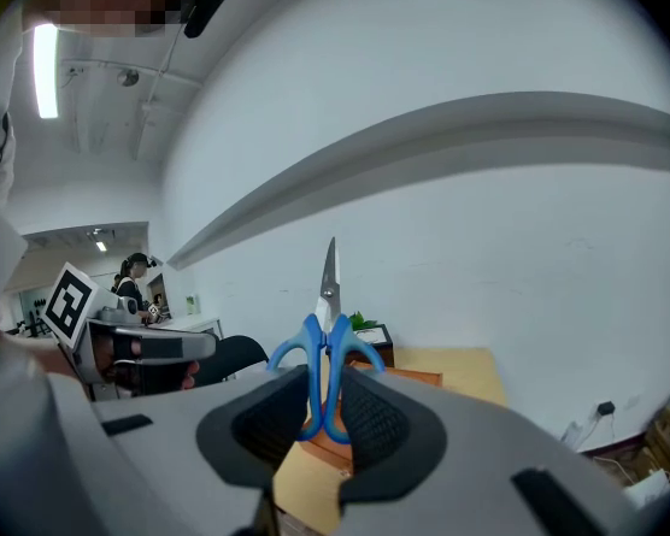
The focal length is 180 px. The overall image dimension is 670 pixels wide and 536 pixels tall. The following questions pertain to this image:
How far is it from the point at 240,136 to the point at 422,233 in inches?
41.04

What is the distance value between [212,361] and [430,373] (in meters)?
0.96

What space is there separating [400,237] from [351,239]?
197 mm

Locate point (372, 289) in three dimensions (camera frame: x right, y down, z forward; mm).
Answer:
(151, 86, 713)

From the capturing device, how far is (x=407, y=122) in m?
0.45

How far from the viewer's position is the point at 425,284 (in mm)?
605

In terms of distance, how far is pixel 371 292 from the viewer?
71.7cm

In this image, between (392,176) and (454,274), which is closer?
(454,274)

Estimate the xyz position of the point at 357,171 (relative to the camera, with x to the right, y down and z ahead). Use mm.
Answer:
(90, -381, 675)

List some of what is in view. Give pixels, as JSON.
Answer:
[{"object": "scissors", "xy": [324, 357]}]

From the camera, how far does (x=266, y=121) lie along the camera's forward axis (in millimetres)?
700

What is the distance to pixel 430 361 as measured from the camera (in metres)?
0.53

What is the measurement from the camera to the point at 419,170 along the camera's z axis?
559 mm

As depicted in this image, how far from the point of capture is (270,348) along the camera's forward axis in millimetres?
1163

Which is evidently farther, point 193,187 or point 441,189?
point 193,187

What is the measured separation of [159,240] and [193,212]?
2024 mm

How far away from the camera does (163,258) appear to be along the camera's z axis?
7.328 ft

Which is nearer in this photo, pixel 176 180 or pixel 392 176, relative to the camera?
pixel 392 176
